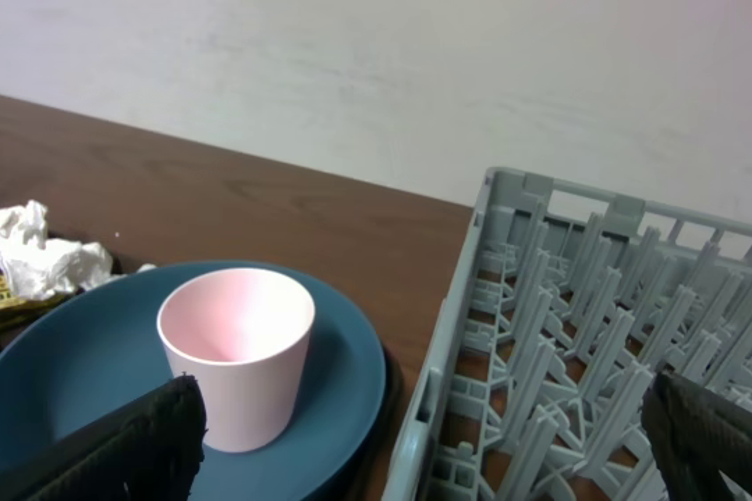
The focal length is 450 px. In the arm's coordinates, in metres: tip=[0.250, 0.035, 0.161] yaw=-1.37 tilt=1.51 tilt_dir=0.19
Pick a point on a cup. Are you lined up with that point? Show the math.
Cup: pixel (236, 315)
Spot straight below the gripper: below the image
Gap right in the image ≈ -0.095 m
Gap up in the image ≈ 0.148 m
Image right, in the arm's axes = (cos(yaw), sin(yaw)) = (cos(-1.37), sin(-1.37)) = (0.199, -0.980)
Image up, in the arm's axes = (-sin(yaw), cos(yaw)) = (0.980, 0.199)
Move = gap right * image right + gap up * image up = -0.095 * (0.199, -0.980) + 0.148 * (0.980, 0.199) = (0.126, 0.123) m
Target = tip + move = (0.250, 0.035) + (0.126, 0.123) = (0.376, 0.158) m
Distance to move = sqrt(0.126^2 + 0.123^2) = 0.176 m
Lined up (within 0.02 m)? 0.176 >= 0.02, so no
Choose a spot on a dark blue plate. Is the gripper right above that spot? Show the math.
Dark blue plate: pixel (84, 361)
Spot straight below the gripper: below the image
Gap right in the image ≈ -0.183 m
Gap up in the image ≈ 0.135 m
Image right, in the arm's axes = (cos(yaw), sin(yaw)) = (cos(-1.37), sin(-1.37)) = (0.199, -0.980)
Image up, in the arm's axes = (-sin(yaw), cos(yaw)) = (0.980, 0.199)
Move = gap right * image right + gap up * image up = -0.183 * (0.199, -0.980) + 0.135 * (0.980, 0.199) = (0.096, 0.206) m
Target = tip + move = (0.250, 0.035) + (0.096, 0.206) = (0.346, 0.241) m
Distance to move = sqrt(0.096^2 + 0.206^2) = 0.227 m
Lined up (within 0.02 m)? 0.227 >= 0.02, so no
